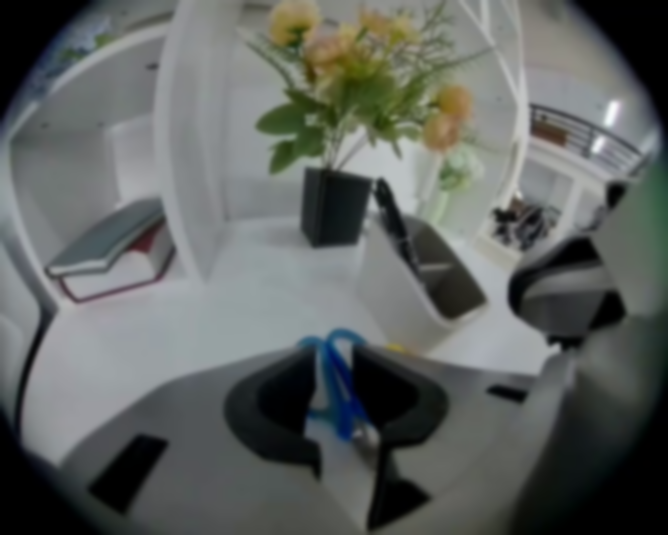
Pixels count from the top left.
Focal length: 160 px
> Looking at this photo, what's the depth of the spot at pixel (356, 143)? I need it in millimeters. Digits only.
339
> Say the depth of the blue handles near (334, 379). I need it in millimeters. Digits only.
101
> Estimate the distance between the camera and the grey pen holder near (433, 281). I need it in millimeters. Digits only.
150
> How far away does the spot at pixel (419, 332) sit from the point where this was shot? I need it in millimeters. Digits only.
98
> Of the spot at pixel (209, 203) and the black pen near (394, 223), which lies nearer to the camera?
black pen near (394, 223)
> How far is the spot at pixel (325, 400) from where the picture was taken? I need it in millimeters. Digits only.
89
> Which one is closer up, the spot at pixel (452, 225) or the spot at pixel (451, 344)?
spot at pixel (451, 344)
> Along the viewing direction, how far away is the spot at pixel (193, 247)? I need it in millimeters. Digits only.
129
